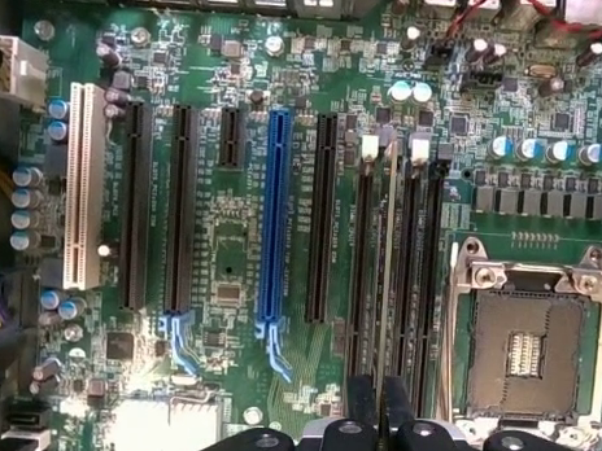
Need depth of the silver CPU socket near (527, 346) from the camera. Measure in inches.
around 8.7 in

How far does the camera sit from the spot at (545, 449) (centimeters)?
around 9.6 cm

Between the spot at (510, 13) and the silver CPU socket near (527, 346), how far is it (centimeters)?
around 14.3 cm

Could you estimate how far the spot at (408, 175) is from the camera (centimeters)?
around 21.9 cm

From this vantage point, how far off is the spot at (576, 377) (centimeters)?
around 21.8 cm

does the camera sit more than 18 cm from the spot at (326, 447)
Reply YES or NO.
NO

